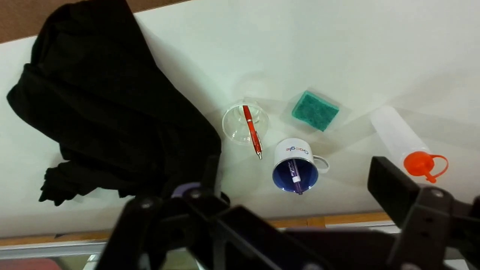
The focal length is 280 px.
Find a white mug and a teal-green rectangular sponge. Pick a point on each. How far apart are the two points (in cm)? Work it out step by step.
White mug: at (292, 149), depth: about 59.4 cm
Teal-green rectangular sponge: at (314, 111), depth: about 57.8 cm
Gap across the image: about 9.1 cm
Depth gap = 59.4 - 57.8 = 1.6 cm
Total distance = sqrt(gap across the image^2 + depth gap^2) = sqrt(9.1^2 + 1.6^2) = 9.2 cm
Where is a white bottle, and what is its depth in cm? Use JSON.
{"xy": [409, 150], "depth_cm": 46.0}
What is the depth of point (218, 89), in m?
0.588
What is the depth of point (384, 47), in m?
0.515
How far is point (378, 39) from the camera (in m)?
0.509
